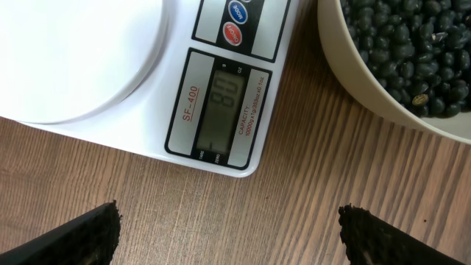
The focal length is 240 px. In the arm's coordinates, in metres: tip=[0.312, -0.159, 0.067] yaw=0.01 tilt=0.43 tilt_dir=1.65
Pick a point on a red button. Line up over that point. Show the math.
Red button: at (231, 30)
Where the gripper would land: (237, 181)
Gap right in the image ≈ -0.005 m
Gap up in the image ≈ 0.097 m
Image right, in the arm's axes = (cos(yaw), sin(yaw)) = (cos(0.01), sin(0.01)) = (1.000, 0.010)
Image up, in the arm's axes = (-sin(yaw), cos(yaw)) = (-0.010, 1.000)
Move = gap right · image right + gap up · image up = -0.005 · (1.000, 0.010) + 0.097 · (-0.010, 1.000) = (-0.006, 0.097) m
Goal = tip + move = (0.312, -0.159) + (-0.006, 0.097) = (0.306, -0.062) m
Length of the move = √((-0.006)² + 0.097²) = 0.097 m
Lined up before the move (within 0.02 m)? 0.097 ≥ 0.02, so no
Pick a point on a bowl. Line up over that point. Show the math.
Bowl: at (357, 79)
Where the gripper would land: (237, 181)
Gap right in the image ≈ 0.062 m
Gap up in the image ≈ 0.061 m
Image right, in the arm's axes = (cos(yaw), sin(yaw)) = (cos(0.01), sin(0.01)) = (1.000, 0.010)
Image up, in the arm's axes = (-sin(yaw), cos(yaw)) = (-0.010, 1.000)
Move = gap right · image right + gap up · image up = 0.062 · (1.000, 0.010) + 0.061 · (-0.010, 1.000) = (0.061, 0.062) m
Goal = tip + move = (0.312, -0.159) + (0.061, 0.062) = (0.373, -0.097) m
Length of the move = √(0.061² + 0.062²) = 0.087 m
Lined up before the move (within 0.02 m)? 0.087 ≥ 0.02, so no
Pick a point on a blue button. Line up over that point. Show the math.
Blue button: at (238, 11)
Where the gripper would land: (237, 181)
Gap right in the image ≈ -0.001 m
Gap up in the image ≈ 0.109 m
Image right, in the arm's axes = (cos(yaw), sin(yaw)) = (cos(0.01), sin(0.01)) = (1.000, 0.010)
Image up, in the arm's axes = (-sin(yaw), cos(yaw)) = (-0.010, 1.000)
Move = gap right · image right + gap up · image up = -0.001 · (1.000, 0.010) + 0.109 · (-0.010, 1.000) = (-0.002, 0.109) m
Goal = tip + move = (0.312, -0.159) + (-0.002, 0.109) = (0.310, -0.050) m
Length of the move = √((-0.002)² + 0.109²) = 0.109 m
Lined up before the move (within 0.02 m)? 0.109 ≥ 0.02, so no
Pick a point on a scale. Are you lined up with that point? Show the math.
Scale: at (143, 76)
Where the gripper would land: (237, 181)
Gap right in the image ≈ -0.057 m
Gap up in the image ≈ 0.066 m
Image right, in the arm's axes = (cos(yaw), sin(yaw)) = (cos(0.01), sin(0.01)) = (1.000, 0.010)
Image up, in the arm's axes = (-sin(yaw), cos(yaw)) = (-0.010, 1.000)
Move = gap right · image right + gap up · image up = -0.057 · (1.000, 0.010) + 0.066 · (-0.010, 1.000) = (-0.058, 0.065) m
Goal = tip + move = (0.312, -0.159) + (-0.058, 0.065) = (0.254, -0.094) m
Length of the move = √((-0.058)² + 0.065²) = 0.087 m
Lined up (within 0.02 m)? 0.087 ≥ 0.02, so no
